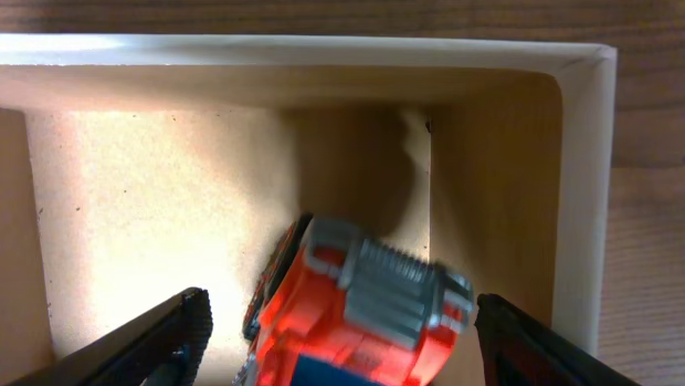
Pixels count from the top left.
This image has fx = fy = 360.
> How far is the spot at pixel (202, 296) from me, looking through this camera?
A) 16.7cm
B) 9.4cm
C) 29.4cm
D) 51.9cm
B)
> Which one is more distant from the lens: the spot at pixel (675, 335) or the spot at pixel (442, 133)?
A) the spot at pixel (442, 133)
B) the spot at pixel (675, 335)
B)
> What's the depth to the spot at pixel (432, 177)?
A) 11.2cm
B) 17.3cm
B)
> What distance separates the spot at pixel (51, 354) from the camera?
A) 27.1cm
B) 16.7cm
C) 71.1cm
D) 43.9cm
B)
